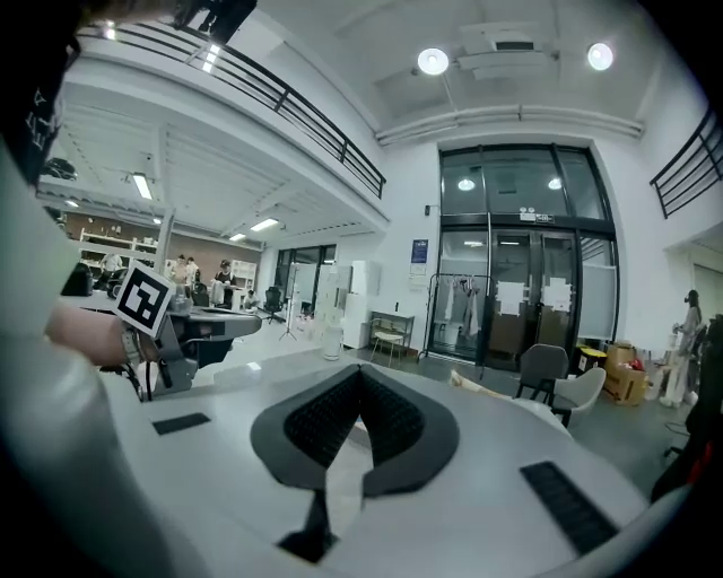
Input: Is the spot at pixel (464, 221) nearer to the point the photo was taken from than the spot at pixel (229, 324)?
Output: No.
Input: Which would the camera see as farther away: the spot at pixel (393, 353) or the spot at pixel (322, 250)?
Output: spot at pixel (322, 250)
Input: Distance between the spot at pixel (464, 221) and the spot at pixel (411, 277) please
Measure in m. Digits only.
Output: 1.44
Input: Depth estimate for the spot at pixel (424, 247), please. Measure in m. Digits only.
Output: 2.98
